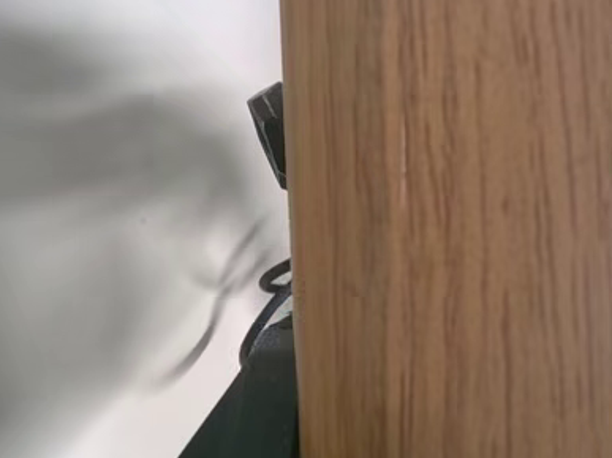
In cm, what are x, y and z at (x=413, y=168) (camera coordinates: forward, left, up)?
(5.2, -0.9, 0.5)

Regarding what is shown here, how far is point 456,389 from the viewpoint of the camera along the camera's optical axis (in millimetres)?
51

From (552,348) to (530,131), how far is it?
1.9 centimetres

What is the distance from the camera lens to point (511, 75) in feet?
0.17

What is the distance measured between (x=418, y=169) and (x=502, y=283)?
0.039ft

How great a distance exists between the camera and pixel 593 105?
2.06 inches

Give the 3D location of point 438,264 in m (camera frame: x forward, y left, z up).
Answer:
(0.052, -0.011, -0.003)

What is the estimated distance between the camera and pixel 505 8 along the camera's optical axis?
0.05 meters

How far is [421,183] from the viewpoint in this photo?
0.170 ft

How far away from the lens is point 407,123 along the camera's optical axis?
0.05 metres

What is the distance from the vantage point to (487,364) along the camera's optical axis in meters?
0.05

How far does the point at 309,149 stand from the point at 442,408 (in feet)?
0.08

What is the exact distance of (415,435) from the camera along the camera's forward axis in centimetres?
5.1

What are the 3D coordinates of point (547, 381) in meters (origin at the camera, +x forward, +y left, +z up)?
(0.051, -0.021, -0.013)

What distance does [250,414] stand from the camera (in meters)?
0.07

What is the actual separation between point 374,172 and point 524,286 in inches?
0.63
